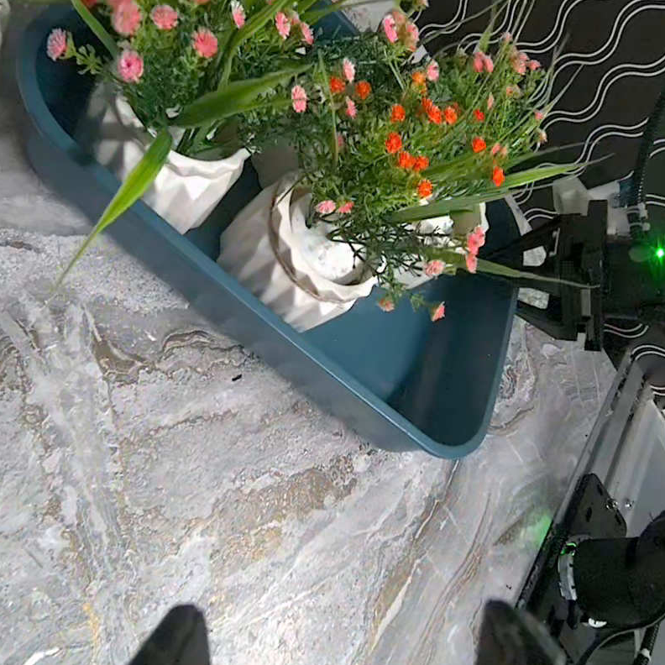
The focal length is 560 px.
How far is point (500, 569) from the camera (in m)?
0.46
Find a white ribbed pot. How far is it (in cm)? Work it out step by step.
Pixel: (305, 272)
Endpoints: (248, 205), (332, 318)
Span in the image = √((332 - 248)² + (318 - 205)²) = 141 px
Physical span ≈ 8.2 cm
Distance from the camera = focal length × physical span / span in the image = 560 × 8.2 / 141 = 32.6 cm
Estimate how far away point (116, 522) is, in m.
0.30
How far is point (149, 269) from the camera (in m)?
0.35
